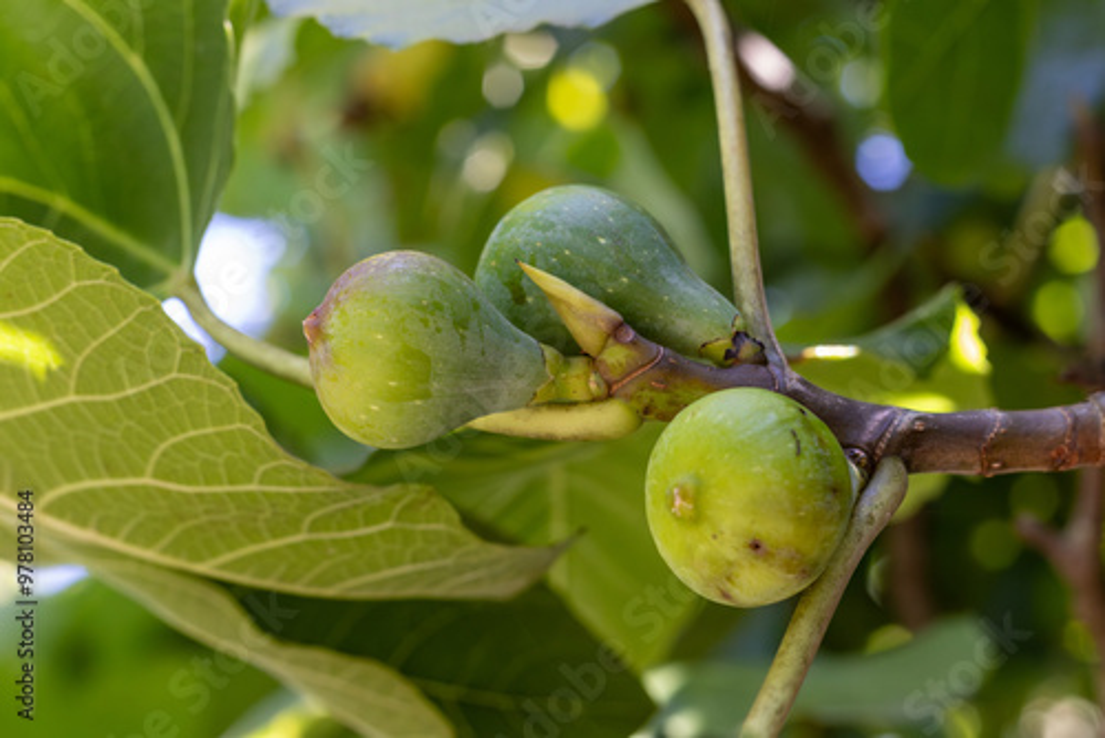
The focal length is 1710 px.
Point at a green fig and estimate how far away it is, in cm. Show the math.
Location: (604, 272)
Edge pixels: (493, 233), (741, 323)
Size in the image = √((741 − 493)² + (323 − 233)²) = 264 px
True size ≈ 5.3 cm
Distance from the camera = focal length × true size ÷ size in the image = 1710 × 5.3 ÷ 264 = 34.3 cm
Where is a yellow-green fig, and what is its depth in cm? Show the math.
Location: (416, 352)
Edge pixels: (306, 334), (549, 372)
Size in the image = √((549 − 306)² + (372 − 334)²) = 246 px
True size ≈ 4.5 cm
Distance from the camera = focal length × true size ÷ size in the image = 1710 × 4.5 ÷ 246 = 31.3 cm
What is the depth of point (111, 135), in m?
0.418
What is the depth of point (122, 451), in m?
0.369
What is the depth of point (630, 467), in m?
0.441
